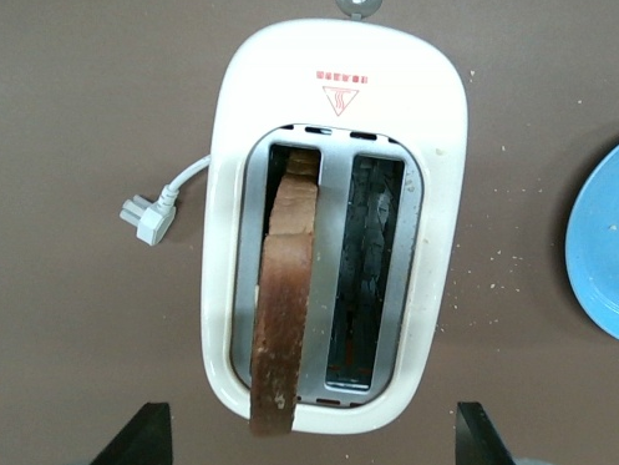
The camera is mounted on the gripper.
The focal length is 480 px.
> Where along the depth axis is pixel (174, 19), counting from the camera? Roughly is fine.
It's 38 centimeters away.
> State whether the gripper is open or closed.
It is open.
> Need depth of pixel (542, 418) from the camera. Roughly is fine.
Depth: 43 centimeters.
> I need to know: is pixel (42, 383) nearer the camera than the toaster seen at (335, 218) is? (yes/no)
no
> is the camera less than 20 centimeters away from pixel (5, 394)
(yes/no)
no
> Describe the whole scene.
A white toaster sits on a brown surface, seen from above, with a piece of bread sticking out of its left slot and its right slot empty. A white plug lies to the left, crumbs are scattered to the right, and part of a blue round dish shows at the right edge. Two dark gripper fingers appear at the bottom of the view.
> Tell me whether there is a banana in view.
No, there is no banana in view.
